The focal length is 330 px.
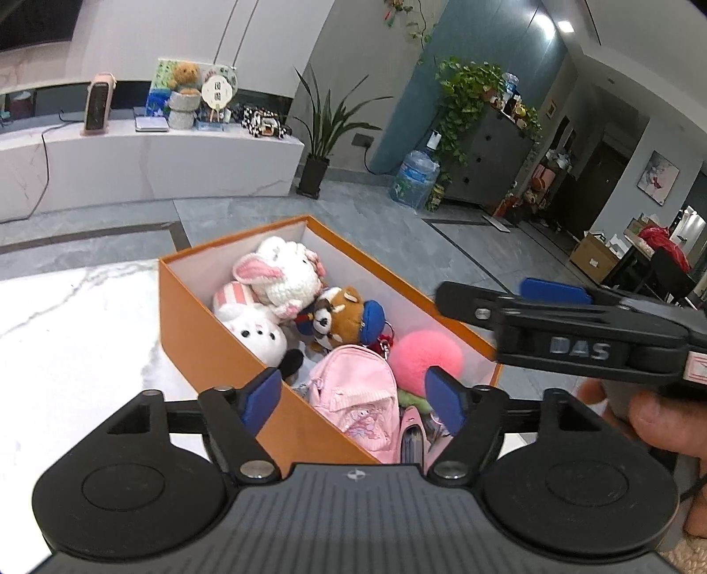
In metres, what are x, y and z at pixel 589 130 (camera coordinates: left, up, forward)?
(-4.008, 2.810, 4.064)

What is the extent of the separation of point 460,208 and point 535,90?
168.2 centimetres

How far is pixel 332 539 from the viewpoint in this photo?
4.3 cm

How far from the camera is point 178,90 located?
41.71 inches

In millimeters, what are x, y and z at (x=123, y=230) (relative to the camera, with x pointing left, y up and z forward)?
(863, 240, 996)

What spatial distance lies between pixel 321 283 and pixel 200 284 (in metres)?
0.132

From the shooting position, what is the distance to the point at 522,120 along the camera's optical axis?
2.541m

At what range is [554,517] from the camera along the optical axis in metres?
0.040

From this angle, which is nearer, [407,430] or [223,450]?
[223,450]

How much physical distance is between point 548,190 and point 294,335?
16.747 feet

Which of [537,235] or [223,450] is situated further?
[537,235]

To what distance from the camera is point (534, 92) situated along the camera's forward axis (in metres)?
2.632

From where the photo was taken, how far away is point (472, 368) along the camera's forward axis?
0.358m

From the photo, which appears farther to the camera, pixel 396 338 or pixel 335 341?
pixel 396 338

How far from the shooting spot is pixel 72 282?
308mm

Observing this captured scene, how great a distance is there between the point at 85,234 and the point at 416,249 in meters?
1.588

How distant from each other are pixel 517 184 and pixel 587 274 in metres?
1.421

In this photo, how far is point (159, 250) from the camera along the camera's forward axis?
1.006 meters

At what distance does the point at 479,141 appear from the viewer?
2.225 metres

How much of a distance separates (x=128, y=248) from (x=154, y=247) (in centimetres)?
10.2

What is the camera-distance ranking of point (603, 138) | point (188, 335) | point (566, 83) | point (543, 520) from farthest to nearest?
point (603, 138), point (566, 83), point (188, 335), point (543, 520)

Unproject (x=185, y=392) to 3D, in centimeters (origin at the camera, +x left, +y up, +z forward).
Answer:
(16.8, -9.7, 28.7)

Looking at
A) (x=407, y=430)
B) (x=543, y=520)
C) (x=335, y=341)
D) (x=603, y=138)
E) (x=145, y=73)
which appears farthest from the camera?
(x=603, y=138)
